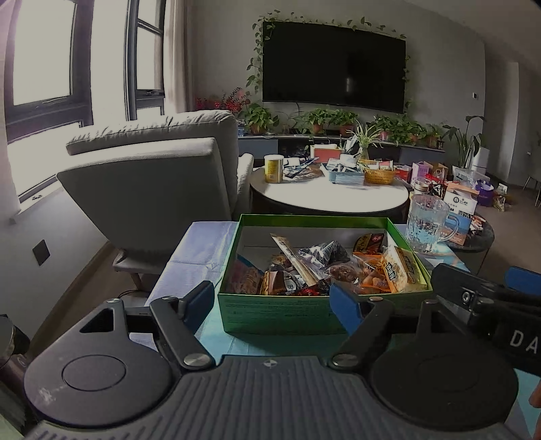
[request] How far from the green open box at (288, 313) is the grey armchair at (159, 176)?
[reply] Around 0.537 meters
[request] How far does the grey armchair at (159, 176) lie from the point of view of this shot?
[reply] Around 0.638 meters
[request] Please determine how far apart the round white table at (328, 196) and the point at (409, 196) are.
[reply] Around 0.405 meters
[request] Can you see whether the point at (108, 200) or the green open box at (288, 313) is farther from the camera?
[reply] The point at (108, 200)
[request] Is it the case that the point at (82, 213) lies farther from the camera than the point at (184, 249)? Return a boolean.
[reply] True
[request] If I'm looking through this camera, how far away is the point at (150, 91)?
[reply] Around 1.832 meters
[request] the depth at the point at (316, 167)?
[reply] Around 1.261 meters
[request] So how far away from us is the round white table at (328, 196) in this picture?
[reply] Around 0.982 meters
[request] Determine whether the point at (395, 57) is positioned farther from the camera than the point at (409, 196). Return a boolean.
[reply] True
